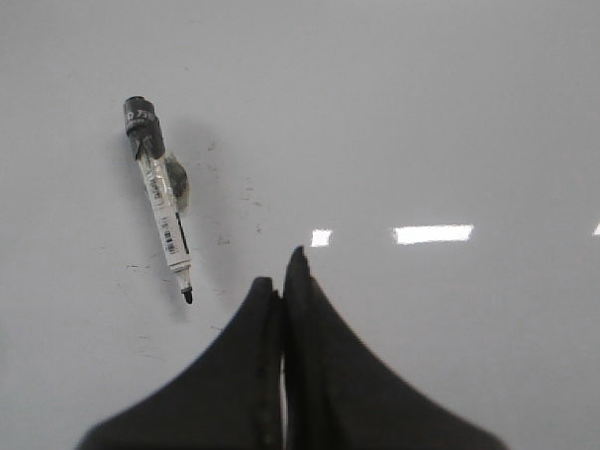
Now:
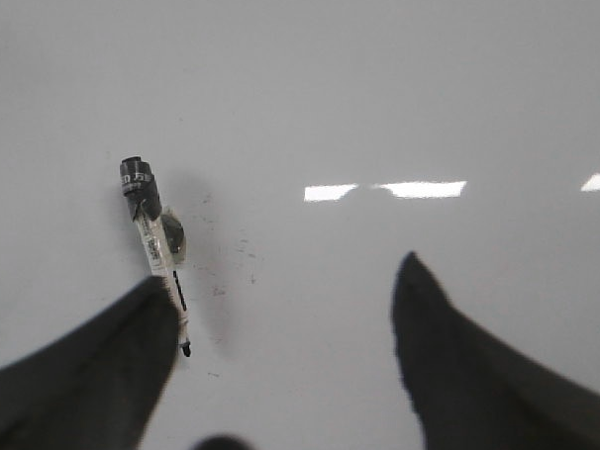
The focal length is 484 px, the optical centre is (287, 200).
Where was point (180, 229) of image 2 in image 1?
[184, 175]
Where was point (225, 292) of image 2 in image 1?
[229, 241]
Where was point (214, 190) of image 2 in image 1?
[219, 138]
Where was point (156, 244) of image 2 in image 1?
[159, 183]
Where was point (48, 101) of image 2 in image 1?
[55, 51]
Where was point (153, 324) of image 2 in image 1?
on the gripper
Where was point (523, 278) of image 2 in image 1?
[544, 227]
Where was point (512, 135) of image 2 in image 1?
[525, 84]
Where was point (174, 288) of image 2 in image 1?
[177, 229]
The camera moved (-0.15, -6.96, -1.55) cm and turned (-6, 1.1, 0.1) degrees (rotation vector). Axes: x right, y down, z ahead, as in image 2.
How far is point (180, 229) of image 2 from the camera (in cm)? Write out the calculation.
In image 1: (184, 175)
Lens distortion: small
Corrected for the turn = (184, 175) rotated by (6, -1.1, -0.1) degrees = (173, 124)
Shift in y = 124 - 229 = -105 px
Pixels from centre = 124 - 200 = -76 px
Depth = (focal length × move down - pixels from centre × move ahead) / shift = (484 × (-6.96) - (-76) × (-1.55)) / (-105) = (-3368.64 - 117.8) / (-105) = -3486.44 / (-105) = 33.2 cm
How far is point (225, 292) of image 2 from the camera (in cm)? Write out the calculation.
In image 1: (229, 241)
Lens distortion: small
Corrected for the turn = (229, 241) rotated by (6, -1.1, -0.1) degrees = (220, 190)
Shift in y = 190 - 292 = -102 px
Pixels from centre = 190 - 200 = -10 px
Depth = (focal length × move down - pixels from centre × move ahead) / shift = (484 × (-6.96) - (-10) × (-1.55)) / (-102) = (-3368.64 - 15.5) / (-102) = -3384.14 / (-102) = 33.2 cm
